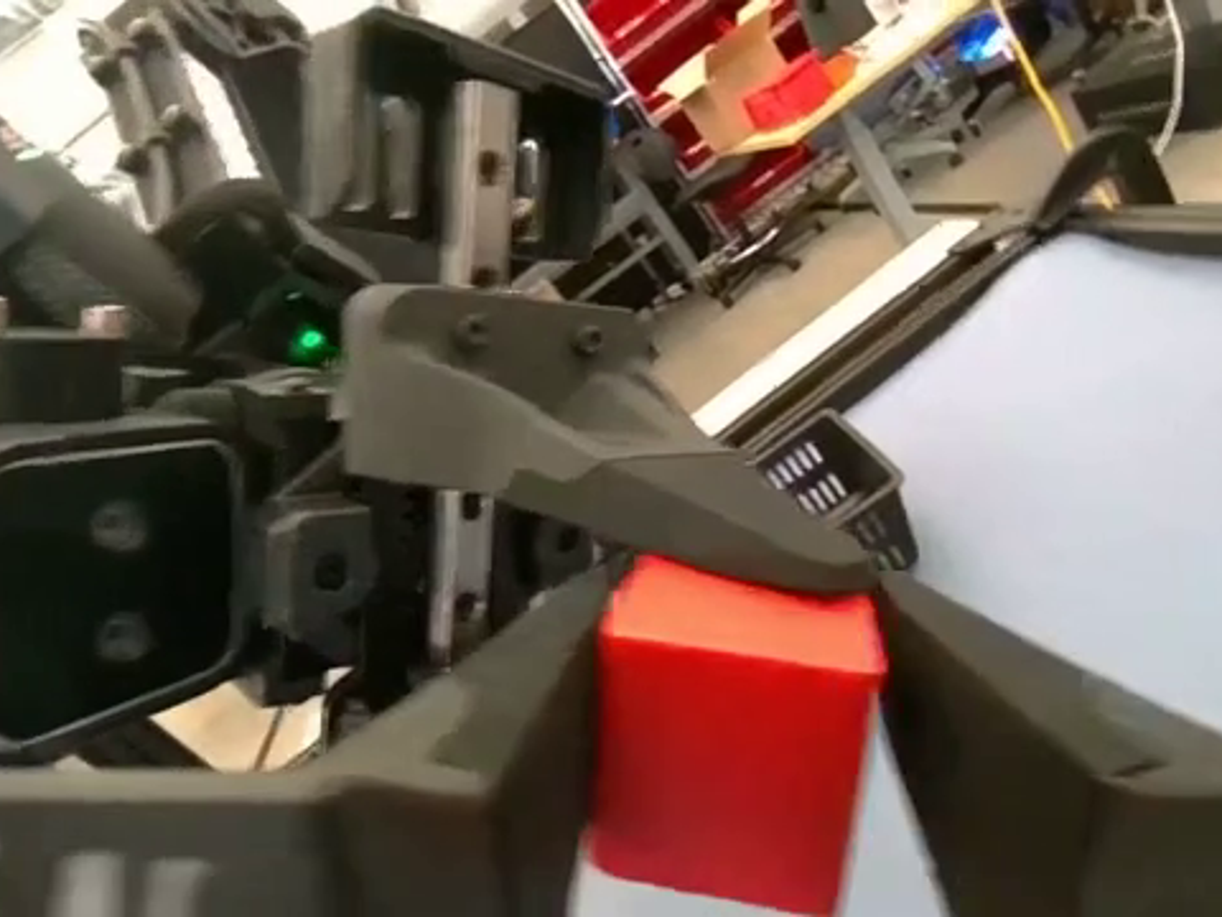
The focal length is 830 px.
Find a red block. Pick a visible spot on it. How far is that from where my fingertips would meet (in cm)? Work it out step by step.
Where the fingertips would meet: pixel (736, 603), depth: about 10.9 cm
Red block: pixel (742, 666), depth: about 8.3 cm
Ahead = object depth - fingertip depth = 8.3 - 10.9 = -2.6 cm
Right of the fingertips: about -0.2 cm
Down from the fingertips: about 0.2 cm
Distance = sqrt(ahead^2 + right^2 + down^2) = sqrt((-2.6)^2 + (-0.2)^2 + 0.2^2) = 2.6 cm
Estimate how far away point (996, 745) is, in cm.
7.3
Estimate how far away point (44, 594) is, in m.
0.113
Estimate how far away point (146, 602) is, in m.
0.122
